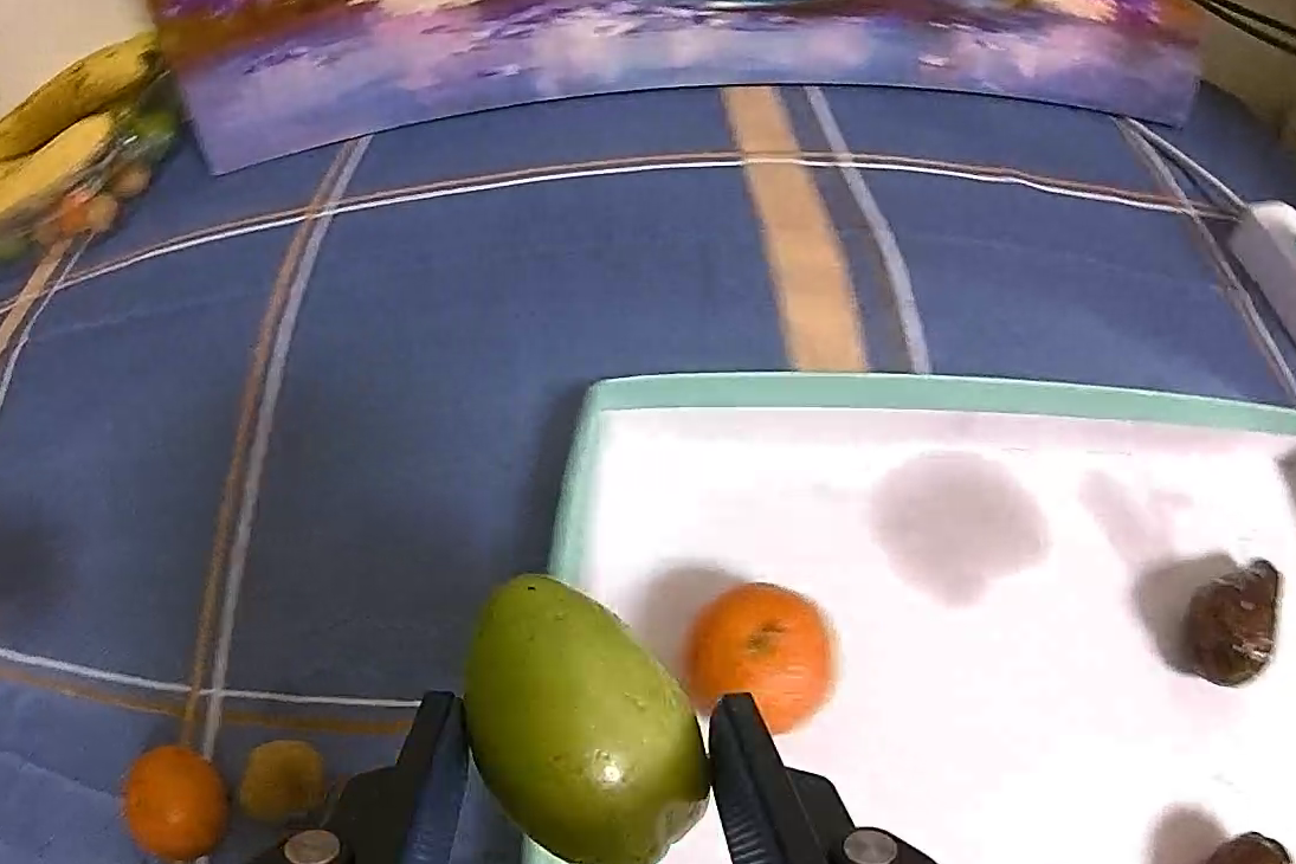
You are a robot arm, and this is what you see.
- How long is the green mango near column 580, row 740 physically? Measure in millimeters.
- About 49 mm.
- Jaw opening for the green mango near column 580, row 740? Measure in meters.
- About 0.035 m.
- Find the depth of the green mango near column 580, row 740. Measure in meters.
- About 0.104 m.
